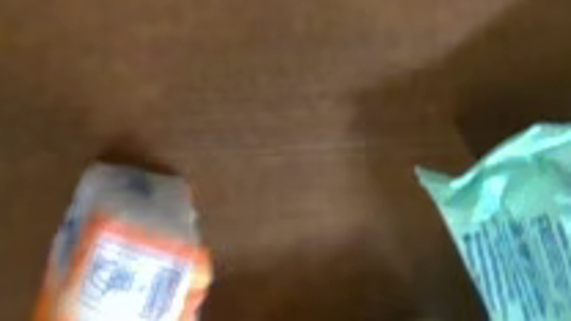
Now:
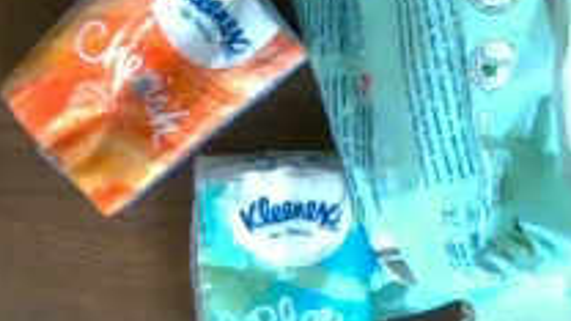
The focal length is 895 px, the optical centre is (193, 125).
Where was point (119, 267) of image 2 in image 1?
out of view
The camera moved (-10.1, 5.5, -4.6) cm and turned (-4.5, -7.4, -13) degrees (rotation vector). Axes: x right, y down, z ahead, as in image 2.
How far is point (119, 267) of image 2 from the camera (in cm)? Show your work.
Match in image 1: out of view, so can't triangulate
Estimated depth ~ 29.0 cm
